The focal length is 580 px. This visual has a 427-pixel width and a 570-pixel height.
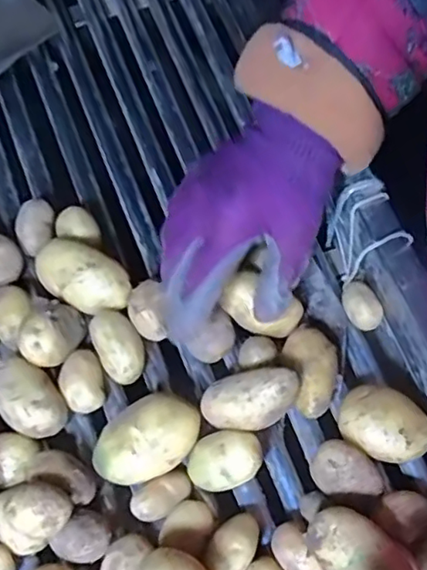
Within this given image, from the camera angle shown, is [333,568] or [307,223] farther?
[307,223]

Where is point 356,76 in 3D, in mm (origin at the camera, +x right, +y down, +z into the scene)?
(85, -116, 357)

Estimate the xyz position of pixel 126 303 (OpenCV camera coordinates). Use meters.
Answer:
(-0.062, 0.018, 0.460)

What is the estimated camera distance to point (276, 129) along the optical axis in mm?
375

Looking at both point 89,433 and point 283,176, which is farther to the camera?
point 89,433

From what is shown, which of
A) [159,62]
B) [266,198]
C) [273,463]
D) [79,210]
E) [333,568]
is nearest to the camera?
[333,568]

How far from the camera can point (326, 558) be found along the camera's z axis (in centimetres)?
31.9

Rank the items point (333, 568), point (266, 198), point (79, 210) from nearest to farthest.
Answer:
point (333, 568)
point (266, 198)
point (79, 210)

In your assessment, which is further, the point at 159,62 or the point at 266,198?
the point at 159,62

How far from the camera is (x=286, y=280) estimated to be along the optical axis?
0.380 m

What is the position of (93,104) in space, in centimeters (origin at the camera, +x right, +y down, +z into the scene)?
(-9.9, -14.9, 58.9)

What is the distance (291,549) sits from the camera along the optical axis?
0.340m

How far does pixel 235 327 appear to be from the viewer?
43.6 cm

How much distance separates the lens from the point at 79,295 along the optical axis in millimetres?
457

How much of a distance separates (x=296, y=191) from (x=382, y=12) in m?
0.106

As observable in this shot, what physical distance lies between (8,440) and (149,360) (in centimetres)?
11.1

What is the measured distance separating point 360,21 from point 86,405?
30.0 centimetres

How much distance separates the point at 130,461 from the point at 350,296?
0.652 feet

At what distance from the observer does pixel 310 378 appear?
1.292ft

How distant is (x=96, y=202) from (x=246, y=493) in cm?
27.5

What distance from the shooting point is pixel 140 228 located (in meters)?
0.514

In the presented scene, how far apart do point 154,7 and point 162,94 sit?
11.7 centimetres

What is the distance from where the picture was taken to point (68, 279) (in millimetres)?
457
